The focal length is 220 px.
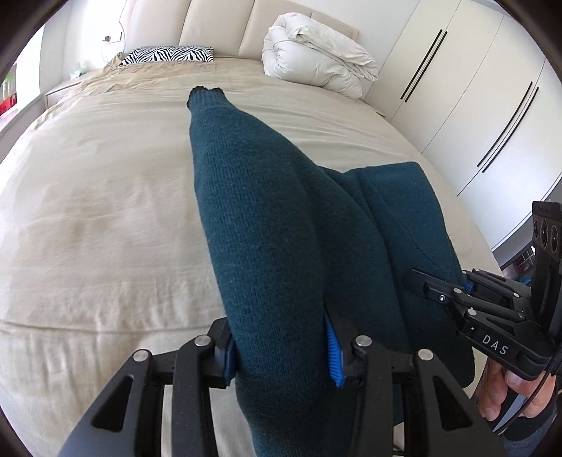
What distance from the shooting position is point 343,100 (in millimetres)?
946

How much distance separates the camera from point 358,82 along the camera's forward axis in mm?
976

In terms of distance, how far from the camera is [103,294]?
0.527 ft

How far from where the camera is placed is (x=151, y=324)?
167 millimetres

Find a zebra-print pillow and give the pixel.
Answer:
(169,55)

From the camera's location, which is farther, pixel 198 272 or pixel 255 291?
pixel 198 272

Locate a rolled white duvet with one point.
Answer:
(316, 56)

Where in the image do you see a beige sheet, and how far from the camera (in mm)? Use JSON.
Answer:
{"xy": [105, 197], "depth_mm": 222}

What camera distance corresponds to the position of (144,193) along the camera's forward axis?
24.9cm

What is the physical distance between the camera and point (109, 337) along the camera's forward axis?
0.140 m

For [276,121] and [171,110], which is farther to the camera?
[276,121]

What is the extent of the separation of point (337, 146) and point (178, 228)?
0.455 m

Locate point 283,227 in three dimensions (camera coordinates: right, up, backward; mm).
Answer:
(0, 6, -83)

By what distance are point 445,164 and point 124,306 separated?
194.7 centimetres

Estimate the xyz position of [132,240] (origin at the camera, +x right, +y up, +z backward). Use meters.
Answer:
(-0.175, 0.003, -0.207)

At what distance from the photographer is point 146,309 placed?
0.567 feet

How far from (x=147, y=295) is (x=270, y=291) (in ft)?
0.564

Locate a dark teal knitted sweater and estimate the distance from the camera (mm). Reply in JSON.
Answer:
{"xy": [267, 218], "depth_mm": 81}

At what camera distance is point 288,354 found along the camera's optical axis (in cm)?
7.3

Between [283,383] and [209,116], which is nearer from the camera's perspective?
[283,383]

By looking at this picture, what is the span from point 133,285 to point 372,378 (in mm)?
222
